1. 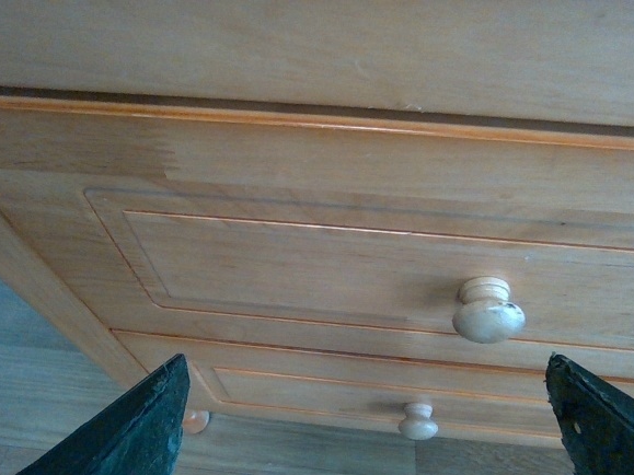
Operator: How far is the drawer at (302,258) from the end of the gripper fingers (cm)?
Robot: 7.0 centimeters
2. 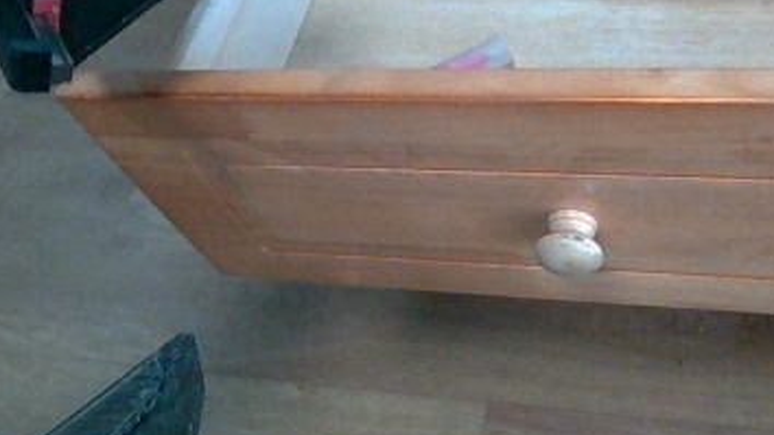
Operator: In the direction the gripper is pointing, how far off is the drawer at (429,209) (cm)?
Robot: 21.2 centimeters
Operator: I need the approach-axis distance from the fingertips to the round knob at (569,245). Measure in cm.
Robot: 18.2 centimeters
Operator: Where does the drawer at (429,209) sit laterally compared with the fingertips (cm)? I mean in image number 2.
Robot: Left: 2.6 centimeters
